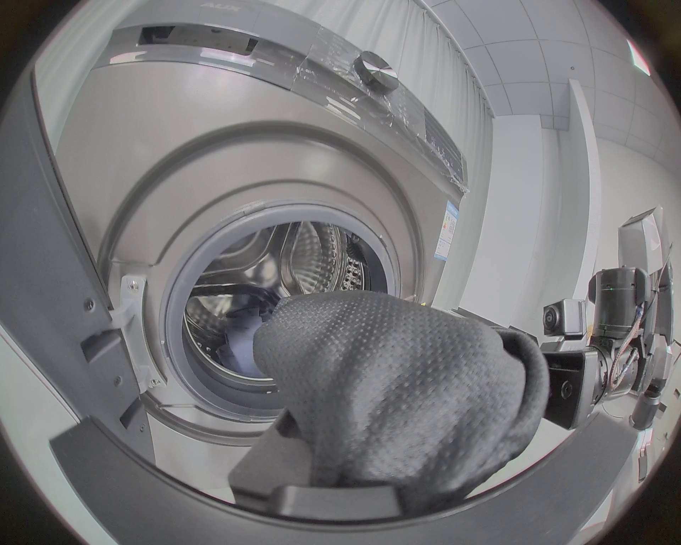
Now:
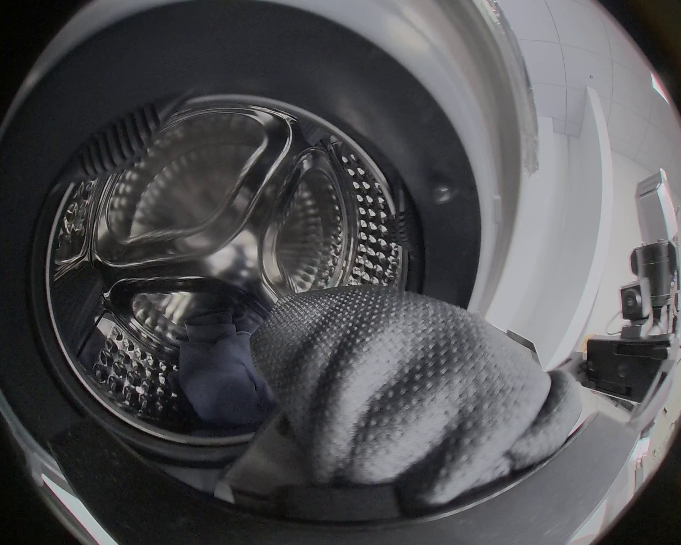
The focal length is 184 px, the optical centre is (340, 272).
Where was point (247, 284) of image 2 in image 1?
[270, 287]
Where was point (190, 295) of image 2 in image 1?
[232, 296]
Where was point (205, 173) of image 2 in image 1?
hidden
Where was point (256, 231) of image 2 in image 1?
[274, 254]
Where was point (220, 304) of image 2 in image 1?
[250, 303]
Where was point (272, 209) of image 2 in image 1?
[284, 238]
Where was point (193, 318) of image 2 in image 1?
[232, 313]
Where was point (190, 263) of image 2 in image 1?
[230, 274]
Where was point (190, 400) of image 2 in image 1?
[236, 359]
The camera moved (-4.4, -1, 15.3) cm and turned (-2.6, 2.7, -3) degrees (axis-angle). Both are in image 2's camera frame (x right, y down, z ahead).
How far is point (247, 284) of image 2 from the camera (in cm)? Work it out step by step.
Match in image 1: (270, 287)
Lens distortion: small
With the camera's turn undone = (270, 287) rotated by (2.6, -2.7, 3) degrees = (260, 275)
Parallax in x = 260 - 247 = 13 px
Pixels from centre = 260 - 340 = -80 px
Depth = (focal length * move right - pixels from centre * move ahead) / parallax = (184 * (-4.4) - (-80) * 15.3) / 13 = (-809.6 - (-1224)) / 13 = 414.4 / 13 = 31.9 cm
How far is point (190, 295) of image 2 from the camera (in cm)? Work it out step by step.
Match in image 1: (232, 296)
Lens distortion: too large to triangulate
Estimated depth: about 27.3 cm
